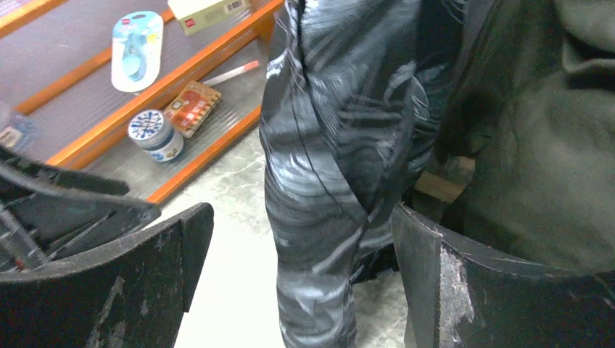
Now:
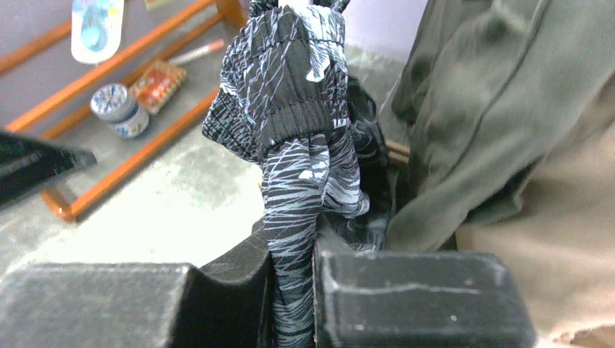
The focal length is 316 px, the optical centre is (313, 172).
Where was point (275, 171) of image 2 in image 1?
moved
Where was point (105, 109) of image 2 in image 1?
[142, 136]
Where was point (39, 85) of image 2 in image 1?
[80, 116]
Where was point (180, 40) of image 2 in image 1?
[215, 60]
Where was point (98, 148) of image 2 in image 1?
[134, 171]
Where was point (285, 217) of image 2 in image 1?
moved
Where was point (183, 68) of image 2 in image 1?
[217, 89]
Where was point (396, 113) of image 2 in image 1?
[438, 145]
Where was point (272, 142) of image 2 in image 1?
moved
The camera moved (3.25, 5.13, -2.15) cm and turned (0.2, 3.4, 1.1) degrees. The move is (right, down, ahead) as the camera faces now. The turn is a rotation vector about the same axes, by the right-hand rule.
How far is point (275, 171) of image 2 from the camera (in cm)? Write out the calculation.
Same point in image 1: it moved, so can't triangulate
Depth ≈ 9.1 cm
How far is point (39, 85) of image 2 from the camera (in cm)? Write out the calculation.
Same point in image 1: (80, 116)
Lens distortion: small
Corrected for the turn = (80, 116) rotated by (-0.2, -3.4, -1.1) degrees = (49, 119)
Parallax in y = 119 - 85 = 34 px
Pixels from centre = 119 - 172 = -53 px
Depth = (focal length * move down - pixels from centre * move ahead) / parallax = (316 * 5.13 - (-53) * (-2.15)) / 34 = (1621.08 - 113.95) / 34 = 1507.13 / 34 = 44.3 cm
